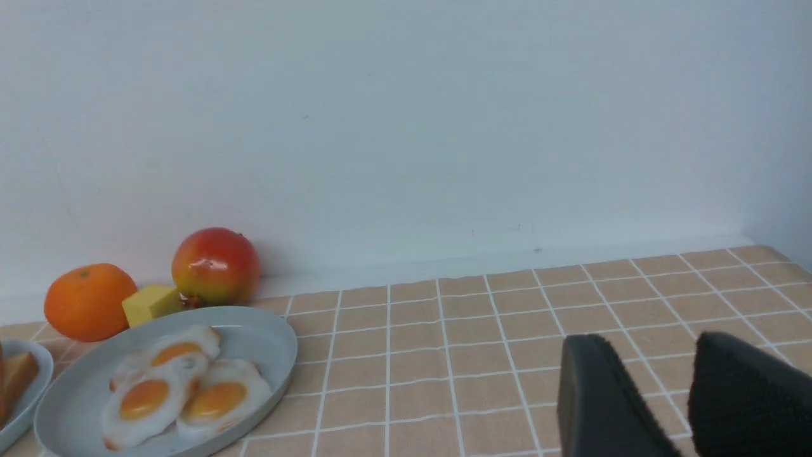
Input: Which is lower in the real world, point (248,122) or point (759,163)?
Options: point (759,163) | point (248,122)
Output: point (759,163)
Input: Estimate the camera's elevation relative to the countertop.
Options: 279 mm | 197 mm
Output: 279 mm
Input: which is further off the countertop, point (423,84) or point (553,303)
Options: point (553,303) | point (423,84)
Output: point (423,84)
